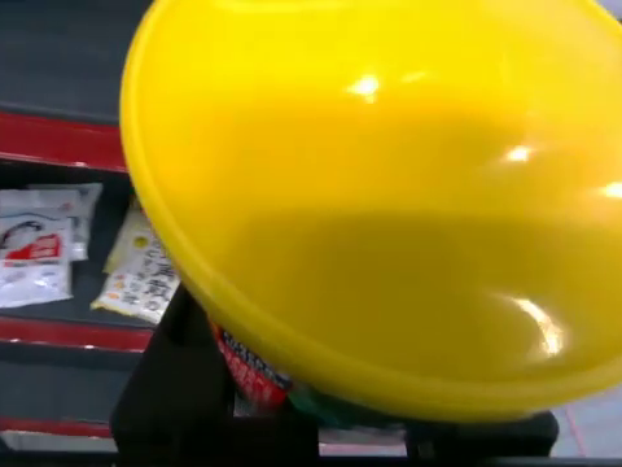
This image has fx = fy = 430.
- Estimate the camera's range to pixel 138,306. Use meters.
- 0.682 m
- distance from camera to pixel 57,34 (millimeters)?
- 457 mm
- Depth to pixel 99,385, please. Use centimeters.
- 96.1 cm
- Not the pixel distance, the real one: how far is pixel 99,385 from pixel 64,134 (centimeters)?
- 79.5 cm
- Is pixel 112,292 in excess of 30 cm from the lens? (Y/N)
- Y
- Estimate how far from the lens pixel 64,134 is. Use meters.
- 0.364 m
